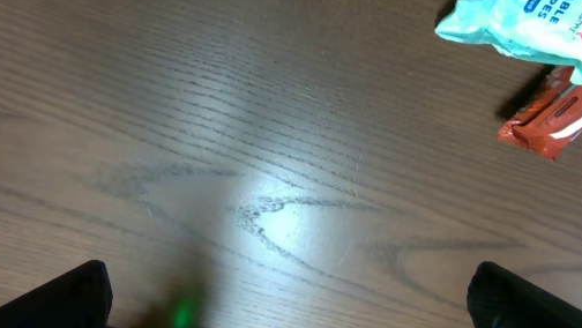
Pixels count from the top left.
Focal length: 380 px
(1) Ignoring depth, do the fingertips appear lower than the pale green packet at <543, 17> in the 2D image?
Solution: yes
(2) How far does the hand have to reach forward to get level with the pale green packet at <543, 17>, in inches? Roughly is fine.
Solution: 5 in
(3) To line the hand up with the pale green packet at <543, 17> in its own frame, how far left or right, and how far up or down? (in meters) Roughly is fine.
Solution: 0.13 m to the right / 0.05 m up
